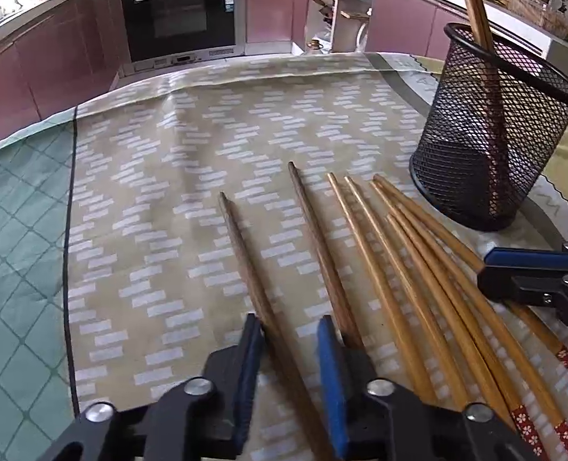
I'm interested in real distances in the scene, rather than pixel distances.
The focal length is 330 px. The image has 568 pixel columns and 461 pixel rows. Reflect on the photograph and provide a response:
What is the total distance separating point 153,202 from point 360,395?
14.2 cm

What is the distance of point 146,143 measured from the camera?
198 millimetres

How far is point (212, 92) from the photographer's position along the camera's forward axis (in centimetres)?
23.3

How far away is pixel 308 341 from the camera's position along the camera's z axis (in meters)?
0.125

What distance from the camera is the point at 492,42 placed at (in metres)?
0.142

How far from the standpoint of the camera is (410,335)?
0.410ft

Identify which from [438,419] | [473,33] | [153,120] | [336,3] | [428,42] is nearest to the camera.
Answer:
[438,419]

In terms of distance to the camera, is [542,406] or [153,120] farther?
[153,120]

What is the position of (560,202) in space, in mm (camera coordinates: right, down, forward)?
(220, -25, 191)

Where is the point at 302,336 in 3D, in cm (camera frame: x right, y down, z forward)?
(0.8, 4.2, 12.6)

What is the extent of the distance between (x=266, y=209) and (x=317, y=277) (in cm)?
4.7

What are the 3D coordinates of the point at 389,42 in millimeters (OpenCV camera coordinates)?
(404, -733, 1079)

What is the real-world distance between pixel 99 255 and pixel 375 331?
0.441ft

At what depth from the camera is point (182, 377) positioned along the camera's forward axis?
0.112 m

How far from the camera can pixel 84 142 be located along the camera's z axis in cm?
19.8

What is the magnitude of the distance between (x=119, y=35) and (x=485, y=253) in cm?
235.0

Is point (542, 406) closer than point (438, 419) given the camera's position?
No

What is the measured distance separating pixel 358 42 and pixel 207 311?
5.548ft

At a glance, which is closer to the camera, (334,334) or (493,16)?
(334,334)

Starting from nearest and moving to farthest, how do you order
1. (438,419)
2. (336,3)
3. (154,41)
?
(438,419)
(336,3)
(154,41)

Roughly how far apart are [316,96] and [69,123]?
19.9 cm

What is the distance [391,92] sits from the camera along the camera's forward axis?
267 millimetres

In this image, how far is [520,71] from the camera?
0.326 feet
